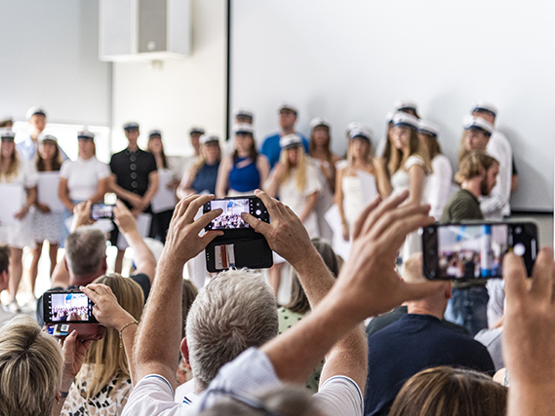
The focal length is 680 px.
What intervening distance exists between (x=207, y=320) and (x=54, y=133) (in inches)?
308

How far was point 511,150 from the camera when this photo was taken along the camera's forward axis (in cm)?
555

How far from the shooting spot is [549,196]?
5.40 m

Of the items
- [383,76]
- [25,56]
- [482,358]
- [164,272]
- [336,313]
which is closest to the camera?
[336,313]

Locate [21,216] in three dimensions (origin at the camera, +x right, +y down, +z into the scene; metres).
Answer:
(-2.31, 0.08, 6.11)

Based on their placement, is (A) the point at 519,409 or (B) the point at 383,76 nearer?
(A) the point at 519,409

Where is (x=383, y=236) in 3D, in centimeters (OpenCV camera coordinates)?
(12, 3, 78)

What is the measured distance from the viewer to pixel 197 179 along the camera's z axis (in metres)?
6.67

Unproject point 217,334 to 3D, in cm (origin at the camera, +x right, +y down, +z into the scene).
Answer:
(-10, 22, 117)

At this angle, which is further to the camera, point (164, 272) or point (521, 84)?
point (521, 84)

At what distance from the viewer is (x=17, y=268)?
6050mm

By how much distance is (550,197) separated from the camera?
5422 millimetres

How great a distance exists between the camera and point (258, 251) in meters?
1.41

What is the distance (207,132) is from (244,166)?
1871 millimetres

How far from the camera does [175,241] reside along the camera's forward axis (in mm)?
1320

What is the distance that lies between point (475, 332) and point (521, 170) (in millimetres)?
2357

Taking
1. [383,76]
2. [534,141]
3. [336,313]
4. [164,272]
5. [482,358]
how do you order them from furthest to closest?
[383,76] → [534,141] → [482,358] → [164,272] → [336,313]

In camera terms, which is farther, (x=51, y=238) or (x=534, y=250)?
(x=51, y=238)

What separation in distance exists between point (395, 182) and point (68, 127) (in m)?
4.87

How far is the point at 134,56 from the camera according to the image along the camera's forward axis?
26.8 ft

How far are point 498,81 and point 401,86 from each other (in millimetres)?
956

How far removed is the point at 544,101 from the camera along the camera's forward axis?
540 cm

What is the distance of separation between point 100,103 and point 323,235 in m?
3.87
